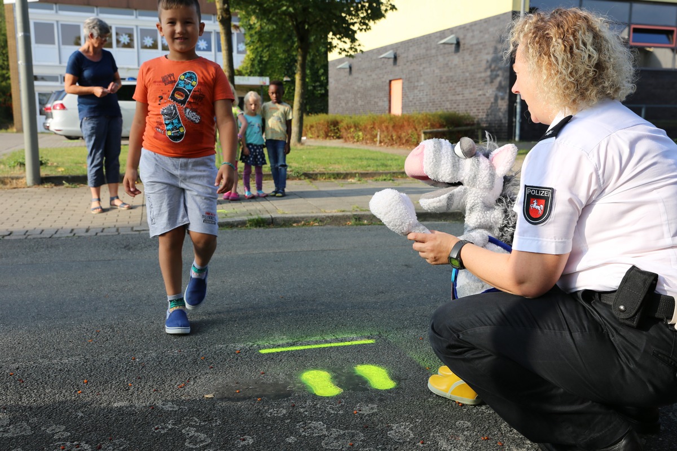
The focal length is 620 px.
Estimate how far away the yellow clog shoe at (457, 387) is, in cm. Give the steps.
Opposite edges: (439, 368), (479, 403)
Actual size across the view ≈ 24.9 cm
Size in pixels = √((479 - 439)² + (403 - 368)²) = 53 px
Distance = focal length × actual size / size in pixels = 620 × 24.9 / 53 = 291.3 cm
